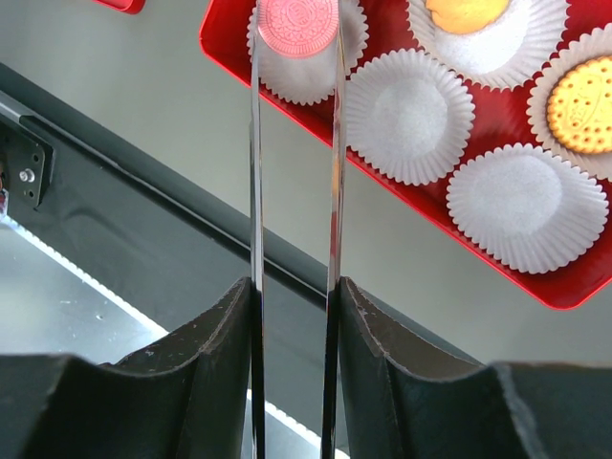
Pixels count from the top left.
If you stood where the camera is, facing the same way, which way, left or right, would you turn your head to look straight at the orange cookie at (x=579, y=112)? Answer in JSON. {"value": "right"}
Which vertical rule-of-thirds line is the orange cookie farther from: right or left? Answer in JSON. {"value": "left"}
